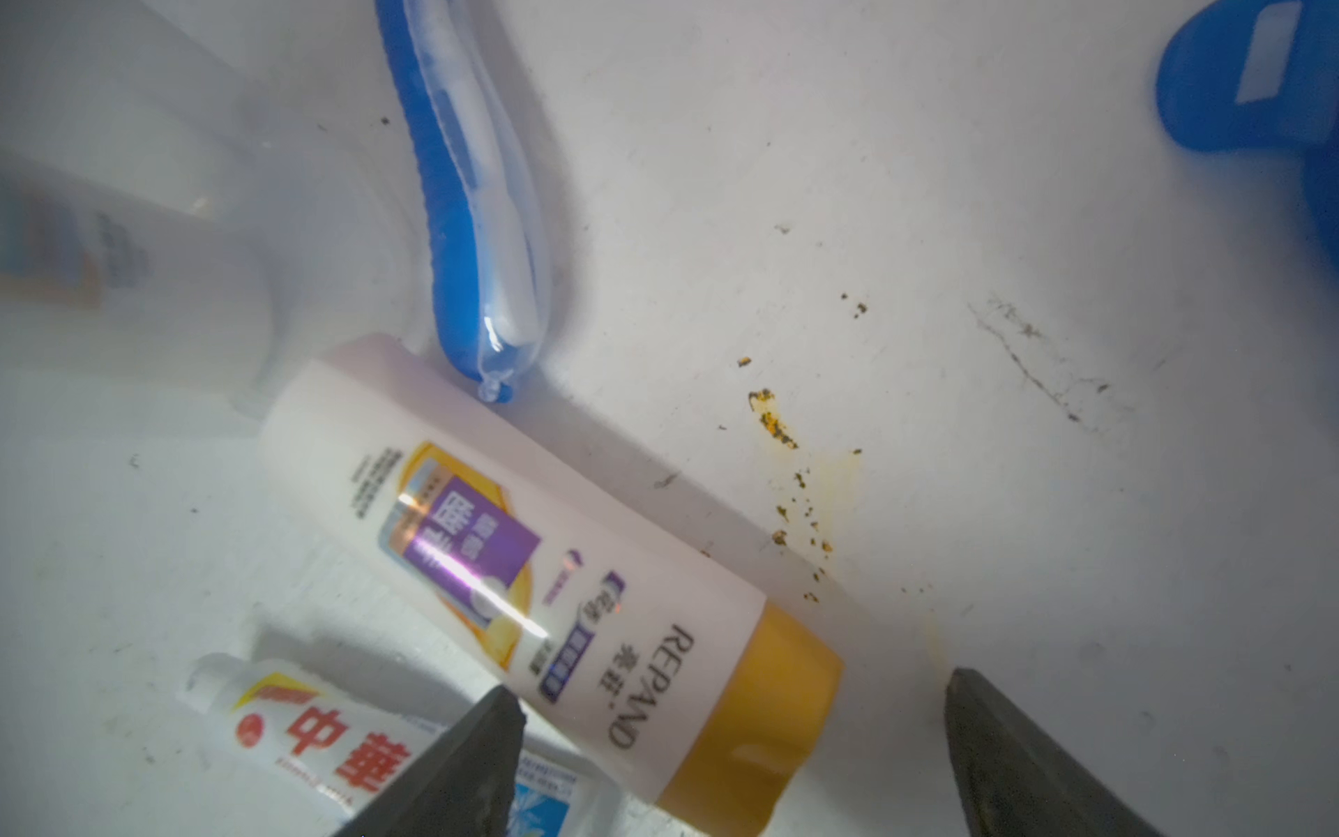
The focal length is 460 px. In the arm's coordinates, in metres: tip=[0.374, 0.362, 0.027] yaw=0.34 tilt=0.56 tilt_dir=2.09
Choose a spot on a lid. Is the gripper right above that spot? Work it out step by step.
Lid: pixel (216, 667)
Going straight down, the gripper lands at: (710, 705)
Gap right in the picture ≈ -0.115 m
Gap up in the picture ≈ 0.001 m
Picture right, in the arm's axes = (cos(yaw), sin(yaw)) = (cos(0.34), sin(0.34)) = (0.943, 0.333)
Picture up, in the arm's axes = (-sin(yaw), cos(yaw)) = (-0.333, 0.943)
Move = gap right × picture right + gap up × picture up = -0.115 × (0.943, 0.333) + 0.001 × (-0.333, 0.943) = (-0.109, -0.037) m
New position = tip + move = (0.374, 0.362) + (-0.109, -0.037) = (0.265, 0.325) m
Distance to move = √((-0.109)² + (-0.037)²) = 0.115 m
Lined up (within 0.02 m)? 0.115 ≥ 0.02, so no
